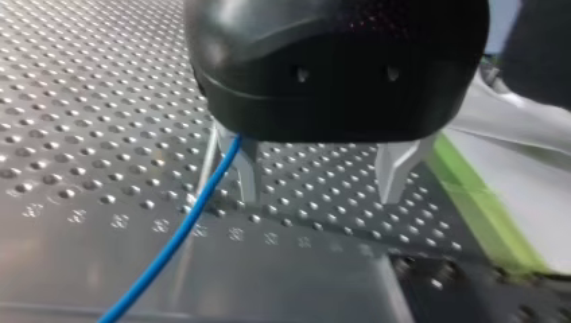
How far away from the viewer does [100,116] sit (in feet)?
0.911

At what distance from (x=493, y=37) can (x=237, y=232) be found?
958mm

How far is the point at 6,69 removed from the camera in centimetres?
29.1

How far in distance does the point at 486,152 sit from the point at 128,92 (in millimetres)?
351

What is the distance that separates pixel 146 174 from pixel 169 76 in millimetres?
145

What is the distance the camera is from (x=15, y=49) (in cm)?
31.9

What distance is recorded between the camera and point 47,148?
0.780 feet

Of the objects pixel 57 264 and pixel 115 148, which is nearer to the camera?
pixel 57 264

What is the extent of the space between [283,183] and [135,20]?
286 millimetres

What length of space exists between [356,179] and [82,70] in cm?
22.8

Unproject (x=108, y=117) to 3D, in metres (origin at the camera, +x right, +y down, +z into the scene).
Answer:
(-0.124, -0.039, 0.280)

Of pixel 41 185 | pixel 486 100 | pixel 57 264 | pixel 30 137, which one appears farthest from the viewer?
pixel 486 100

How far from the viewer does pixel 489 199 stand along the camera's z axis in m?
0.345

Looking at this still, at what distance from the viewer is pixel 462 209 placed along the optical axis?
320 mm

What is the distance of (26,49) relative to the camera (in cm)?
32.3

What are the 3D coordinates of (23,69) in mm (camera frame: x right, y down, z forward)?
(-194, -76, 298)

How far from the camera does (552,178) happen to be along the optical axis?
434 mm

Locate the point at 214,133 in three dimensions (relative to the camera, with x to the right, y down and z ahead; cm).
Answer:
(-5.6, -3.0, 30.3)

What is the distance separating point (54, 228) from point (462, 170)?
1.067ft

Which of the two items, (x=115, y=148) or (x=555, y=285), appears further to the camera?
(x=555, y=285)

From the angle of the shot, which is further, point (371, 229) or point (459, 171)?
point (459, 171)

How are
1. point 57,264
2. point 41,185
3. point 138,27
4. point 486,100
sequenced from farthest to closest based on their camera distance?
point 486,100 > point 138,27 > point 41,185 > point 57,264

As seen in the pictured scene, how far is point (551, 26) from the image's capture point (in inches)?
26.98
